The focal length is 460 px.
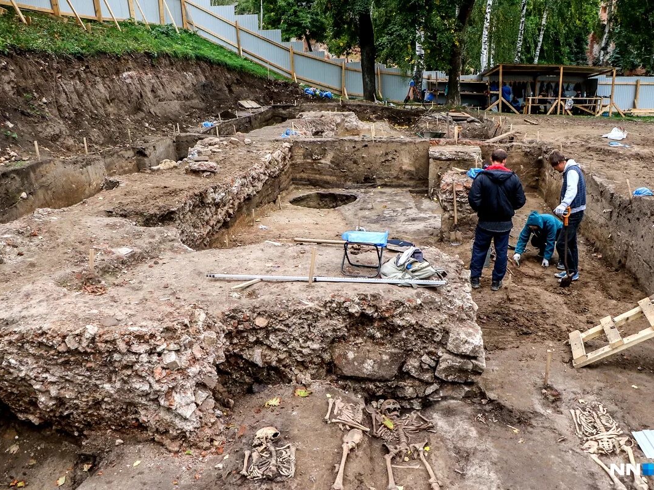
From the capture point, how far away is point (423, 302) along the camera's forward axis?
4.11 meters

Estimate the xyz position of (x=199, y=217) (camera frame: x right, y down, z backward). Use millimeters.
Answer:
(-1986, -425, -7125)

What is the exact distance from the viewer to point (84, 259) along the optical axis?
4.83 metres

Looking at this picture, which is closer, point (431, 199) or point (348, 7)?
point (431, 199)

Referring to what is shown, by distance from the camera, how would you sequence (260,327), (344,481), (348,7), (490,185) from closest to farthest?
(344,481) < (260,327) < (490,185) < (348,7)

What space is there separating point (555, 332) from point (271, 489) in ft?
11.9

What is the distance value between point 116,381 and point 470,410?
2.93 m

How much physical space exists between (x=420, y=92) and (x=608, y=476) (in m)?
21.5

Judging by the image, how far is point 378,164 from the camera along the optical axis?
1165 cm

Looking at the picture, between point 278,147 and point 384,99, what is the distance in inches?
505

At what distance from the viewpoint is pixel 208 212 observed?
7.36 metres

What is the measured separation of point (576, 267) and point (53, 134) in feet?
36.3

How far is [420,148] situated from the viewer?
11434 millimetres

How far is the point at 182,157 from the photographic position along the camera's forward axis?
42.4ft

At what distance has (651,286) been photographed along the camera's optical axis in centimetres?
573

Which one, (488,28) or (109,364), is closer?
(109,364)

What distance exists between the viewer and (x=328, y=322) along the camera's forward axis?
4066 mm

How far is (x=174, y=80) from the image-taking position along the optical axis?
52.6ft

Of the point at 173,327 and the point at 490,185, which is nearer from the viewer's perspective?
the point at 173,327

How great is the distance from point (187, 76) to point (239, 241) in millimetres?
11323

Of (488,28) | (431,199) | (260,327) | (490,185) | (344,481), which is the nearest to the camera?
(344,481)

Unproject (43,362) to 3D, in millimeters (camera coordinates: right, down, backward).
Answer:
(-2193, 914, -3541)

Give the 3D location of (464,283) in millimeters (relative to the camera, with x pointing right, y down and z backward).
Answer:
(1325, 375, -4417)
